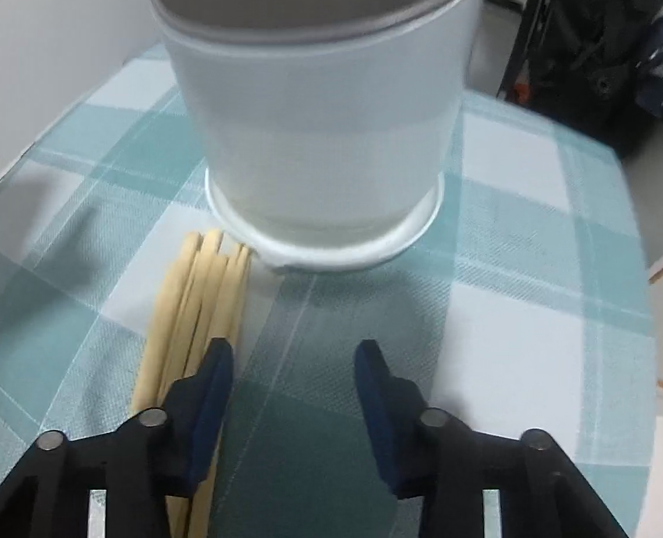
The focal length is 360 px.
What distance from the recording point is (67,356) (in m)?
0.127

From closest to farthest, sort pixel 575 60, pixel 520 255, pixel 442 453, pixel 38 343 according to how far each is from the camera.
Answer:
pixel 442 453 < pixel 38 343 < pixel 520 255 < pixel 575 60

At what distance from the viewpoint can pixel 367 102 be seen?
0.274 ft

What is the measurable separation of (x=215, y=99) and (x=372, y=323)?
0.339ft

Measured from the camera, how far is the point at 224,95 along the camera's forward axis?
87 millimetres

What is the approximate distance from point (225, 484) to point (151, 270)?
0.101 metres

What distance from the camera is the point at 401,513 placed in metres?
0.107

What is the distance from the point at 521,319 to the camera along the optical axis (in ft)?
0.492

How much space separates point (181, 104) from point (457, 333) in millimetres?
229

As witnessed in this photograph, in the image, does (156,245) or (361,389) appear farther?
(156,245)

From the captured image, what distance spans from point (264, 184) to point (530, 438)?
0.360ft

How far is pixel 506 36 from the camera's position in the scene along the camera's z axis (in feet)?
4.369

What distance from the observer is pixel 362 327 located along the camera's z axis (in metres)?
0.146

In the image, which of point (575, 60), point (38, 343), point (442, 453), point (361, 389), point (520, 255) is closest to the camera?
point (442, 453)

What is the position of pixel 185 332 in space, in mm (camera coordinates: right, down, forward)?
(-59, 27, 136)

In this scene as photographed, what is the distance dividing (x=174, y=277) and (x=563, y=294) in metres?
0.189

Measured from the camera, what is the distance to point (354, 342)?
0.467ft

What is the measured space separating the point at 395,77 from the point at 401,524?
14.2 centimetres

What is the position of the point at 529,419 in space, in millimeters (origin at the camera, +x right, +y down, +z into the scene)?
(85, 63, 126)

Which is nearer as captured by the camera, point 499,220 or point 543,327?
point 543,327

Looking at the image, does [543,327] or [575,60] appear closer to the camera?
[543,327]

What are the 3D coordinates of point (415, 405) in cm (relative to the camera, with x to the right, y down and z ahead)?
(2.2, 3.6, 8.8)

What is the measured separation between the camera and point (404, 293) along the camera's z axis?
0.155 metres
